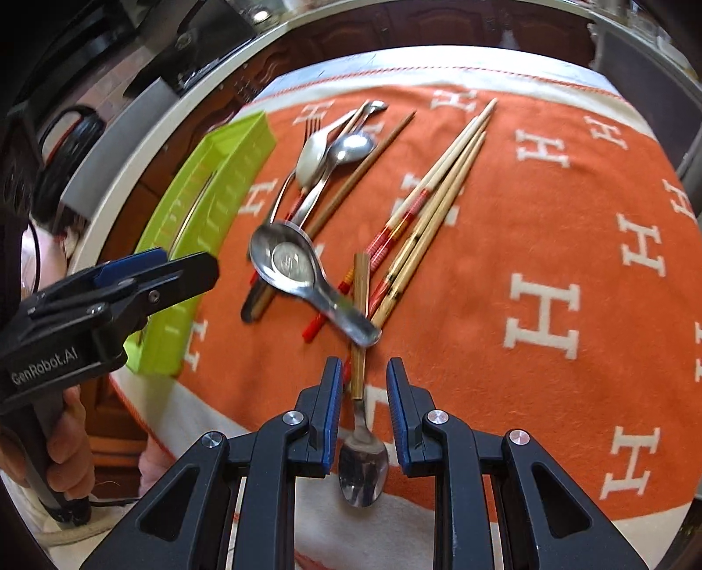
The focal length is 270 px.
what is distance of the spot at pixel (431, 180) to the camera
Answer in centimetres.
roughly 17.7 centimetres
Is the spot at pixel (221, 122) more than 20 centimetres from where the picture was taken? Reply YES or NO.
YES
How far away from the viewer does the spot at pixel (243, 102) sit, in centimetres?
roughly 53.3 centimetres
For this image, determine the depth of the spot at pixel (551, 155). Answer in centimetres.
roughly 15.8 centimetres
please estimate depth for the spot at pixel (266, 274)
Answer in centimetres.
roughly 17.9 centimetres
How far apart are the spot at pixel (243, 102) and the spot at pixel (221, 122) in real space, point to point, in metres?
roughly 0.108 metres
